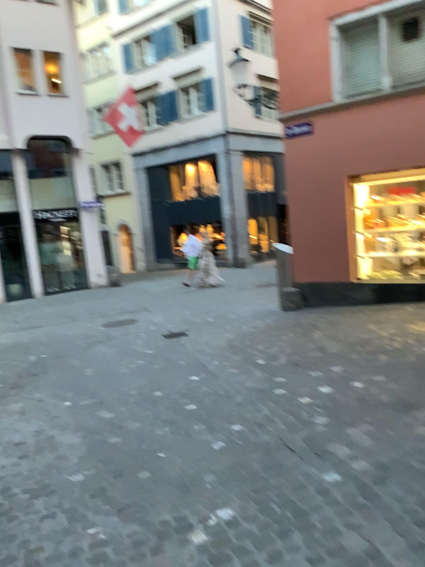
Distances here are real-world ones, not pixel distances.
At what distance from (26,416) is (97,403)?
0.64 metres

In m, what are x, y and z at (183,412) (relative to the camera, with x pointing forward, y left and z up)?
(4.12, 0.24, -1.18)

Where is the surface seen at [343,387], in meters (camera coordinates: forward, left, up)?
(4.34, -1.21, -1.02)

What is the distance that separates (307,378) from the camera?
15.5ft

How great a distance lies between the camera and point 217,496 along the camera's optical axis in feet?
8.76

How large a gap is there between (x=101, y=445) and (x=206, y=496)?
118cm

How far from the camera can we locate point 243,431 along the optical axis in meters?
3.58

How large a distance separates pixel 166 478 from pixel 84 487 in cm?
51

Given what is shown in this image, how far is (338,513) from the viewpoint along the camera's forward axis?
2371mm

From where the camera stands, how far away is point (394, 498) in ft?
8.07

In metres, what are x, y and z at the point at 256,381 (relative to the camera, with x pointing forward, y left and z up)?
(4.81, -0.46, -1.06)

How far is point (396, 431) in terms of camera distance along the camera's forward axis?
328 cm

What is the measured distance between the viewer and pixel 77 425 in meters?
4.01

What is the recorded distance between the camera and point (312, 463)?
2.97 m

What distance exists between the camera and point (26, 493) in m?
2.90
